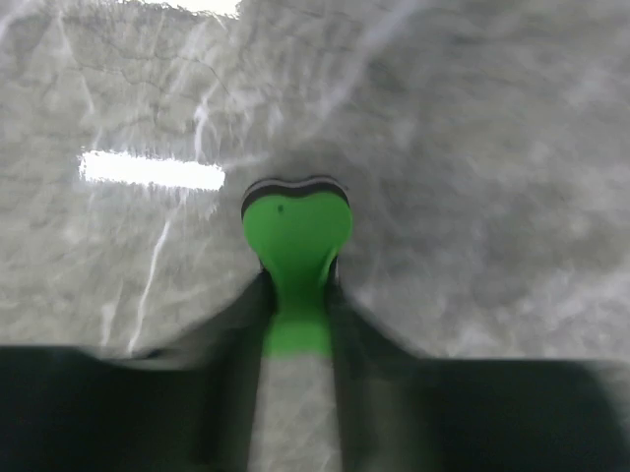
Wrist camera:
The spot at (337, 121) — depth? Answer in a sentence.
Looking through the camera, the spot at (337, 121) is about 5 inches away.
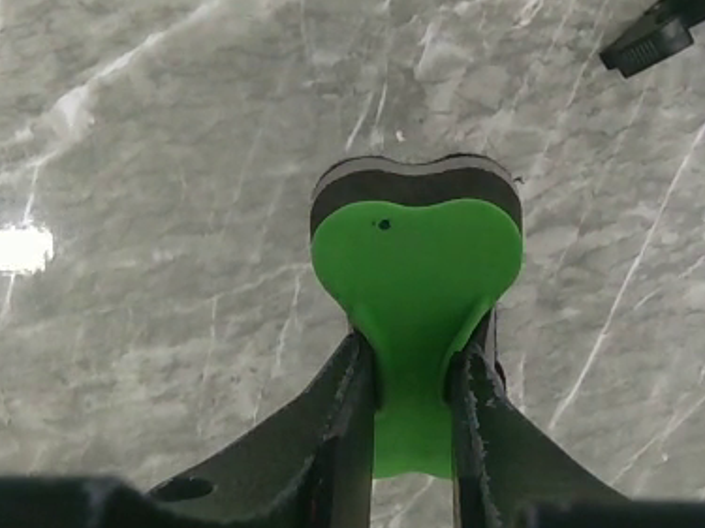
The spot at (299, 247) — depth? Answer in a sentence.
Looking through the camera, the spot at (299, 247) is about 12 inches away.
